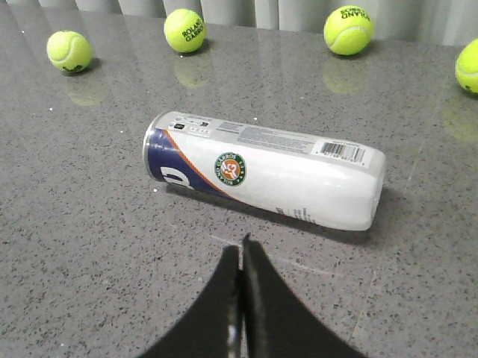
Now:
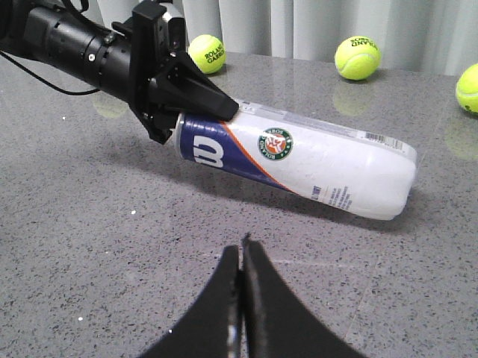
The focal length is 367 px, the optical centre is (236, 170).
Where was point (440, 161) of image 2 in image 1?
[438, 152]
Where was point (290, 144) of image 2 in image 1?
moved
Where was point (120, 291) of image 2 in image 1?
[99, 323]
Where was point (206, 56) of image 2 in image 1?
[184, 34]
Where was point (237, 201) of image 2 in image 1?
[222, 209]
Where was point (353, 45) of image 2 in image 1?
[343, 17]
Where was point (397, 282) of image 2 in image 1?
[394, 300]
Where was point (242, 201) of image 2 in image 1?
[227, 210]
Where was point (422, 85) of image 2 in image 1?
[418, 59]
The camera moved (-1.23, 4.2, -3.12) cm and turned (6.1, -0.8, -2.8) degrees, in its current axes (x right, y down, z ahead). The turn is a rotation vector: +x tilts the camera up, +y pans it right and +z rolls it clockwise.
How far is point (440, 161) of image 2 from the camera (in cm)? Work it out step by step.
In image 1: (438, 152)
Lens distortion: small
With the camera's turn undone = (438, 152) rotated by (-6.1, 0.8, 2.8) degrees = (445, 201)
Shift in y = 201 - 161 = 40 px
Pixels from centre = 201 - 170 = 31 px
Depth = (focal length · move down - pixels from centre · move ahead) / shift = (367 · 4.2 - 31 · (-3.12)) / 40 = (1541.4 - (-96.72)) / 40 = 1638.12 / 40 = 41.0 cm
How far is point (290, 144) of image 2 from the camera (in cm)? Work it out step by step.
In image 1: it moved, so can't triangulate
Estimated depth ≈ 30.8 cm
